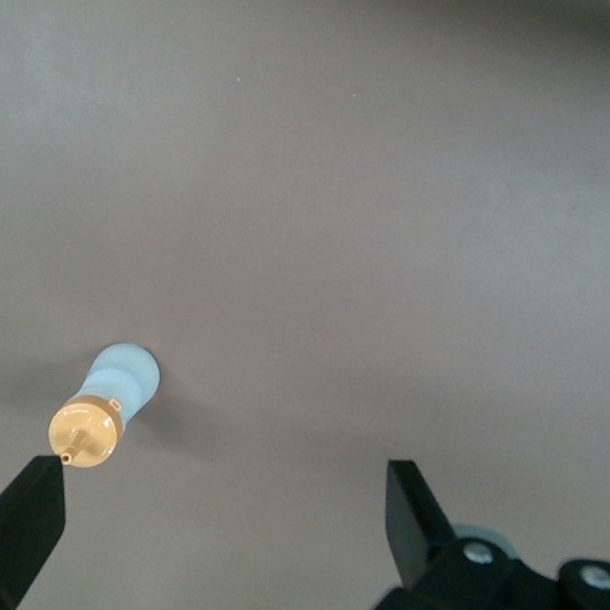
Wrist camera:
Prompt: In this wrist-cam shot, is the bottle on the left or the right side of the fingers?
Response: left

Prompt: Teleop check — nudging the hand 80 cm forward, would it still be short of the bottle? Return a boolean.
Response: false

